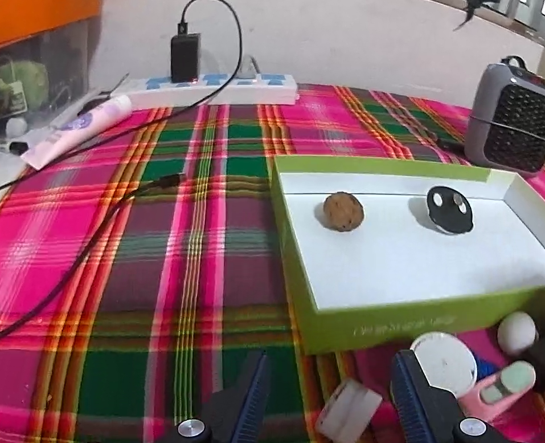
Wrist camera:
Which one's nearer, the surface at 445,318 or the walnut located at 343,211? Answer in a sentence. When the surface at 445,318 and the walnut located at 343,211 are compared by distance to the camera, the closer is the surface at 445,318.
Where along the depth axis is the white round lid located at 445,361, counting from the camera? Report lengths in inches. Answer in a sentence. The camera depth at the white round lid located at 445,361 is 5.1 inches.
Find the distance between the grey heater located at 513,117 and the camera. Report lengths in inches. Answer in a sentence. In camera coordinates, the grey heater located at 513,117 has a depth of 12.2 inches.
